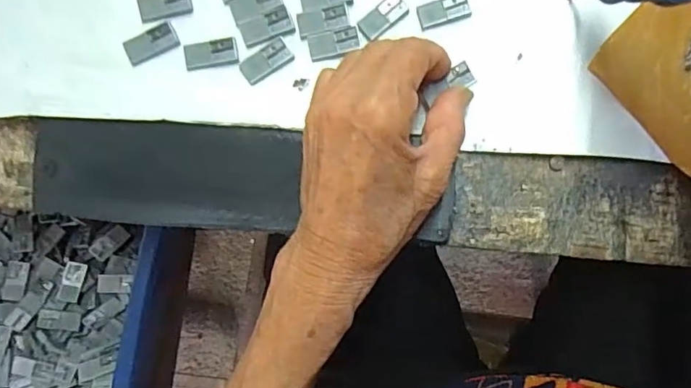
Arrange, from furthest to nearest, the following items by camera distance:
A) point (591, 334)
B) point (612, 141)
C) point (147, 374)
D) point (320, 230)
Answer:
point (147, 374)
point (591, 334)
point (612, 141)
point (320, 230)

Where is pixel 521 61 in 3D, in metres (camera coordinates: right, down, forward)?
(0.094, -0.070, 0.275)

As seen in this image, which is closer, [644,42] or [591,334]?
[644,42]

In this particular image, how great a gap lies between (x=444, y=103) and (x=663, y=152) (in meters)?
0.125

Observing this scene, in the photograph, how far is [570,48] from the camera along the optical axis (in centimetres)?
27.2

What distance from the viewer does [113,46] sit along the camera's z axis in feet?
0.947

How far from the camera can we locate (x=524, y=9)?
27.8 centimetres

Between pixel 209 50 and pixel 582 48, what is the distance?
0.644 ft

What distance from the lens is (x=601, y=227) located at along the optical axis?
0.273m

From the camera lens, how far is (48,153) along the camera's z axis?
10.85 inches

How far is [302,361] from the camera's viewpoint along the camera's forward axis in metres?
0.230

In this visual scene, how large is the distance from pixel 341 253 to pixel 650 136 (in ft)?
0.579

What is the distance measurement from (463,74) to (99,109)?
18.3cm

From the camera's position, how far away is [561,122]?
0.269 m

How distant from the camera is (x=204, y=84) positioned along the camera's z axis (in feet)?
0.927

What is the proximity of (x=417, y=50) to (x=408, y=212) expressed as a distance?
2.78 inches

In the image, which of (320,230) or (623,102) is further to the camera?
(623,102)

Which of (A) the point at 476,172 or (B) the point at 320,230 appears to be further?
(A) the point at 476,172

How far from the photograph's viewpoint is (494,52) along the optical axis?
27.7 centimetres

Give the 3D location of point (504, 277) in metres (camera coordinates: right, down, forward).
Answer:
(0.289, 0.151, 0.925)

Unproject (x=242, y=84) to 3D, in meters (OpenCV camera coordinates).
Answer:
(-0.053, -0.057, 0.282)

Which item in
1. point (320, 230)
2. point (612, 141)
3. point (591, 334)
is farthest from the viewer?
point (591, 334)

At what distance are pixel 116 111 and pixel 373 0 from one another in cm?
14.4
